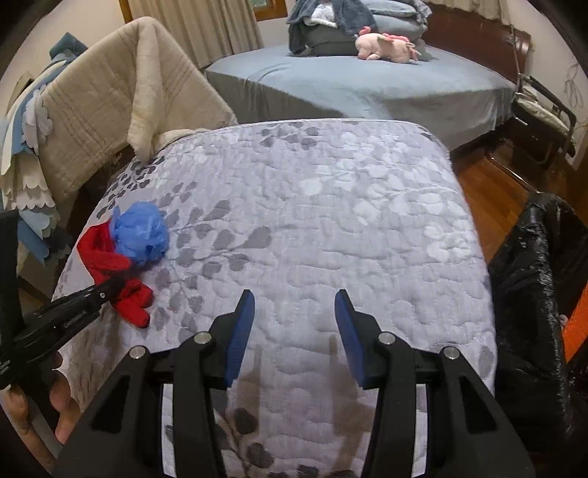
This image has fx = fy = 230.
which is nearer, the surface at [339, 116] or the red glove seen at [110, 257]
1. the surface at [339, 116] 2. the red glove seen at [110, 257]
Answer:
2
Can you measure the blue bed seen at [368, 85] to the red glove seen at [110, 257]?
1. 662 mm 2. 1869 mm 3. 1113 mm 4. 3140 mm
Answer:
1
For this image, is the camera closer to the surface at [421, 209] or not, when compared with the blue bed seen at [368, 85]?
1. Yes 2. No
Answer:
1
Tell me the distance from the viewpoint to the surface at [398, 219].
1. 185 mm 2. 573 mm 3. 326 mm
Answer:
1
How far off is the surface at [395, 59] from whoever took this picture?
1. 721 mm 2. 2076 mm 3. 1223 mm 4. 425 mm
Answer:
1
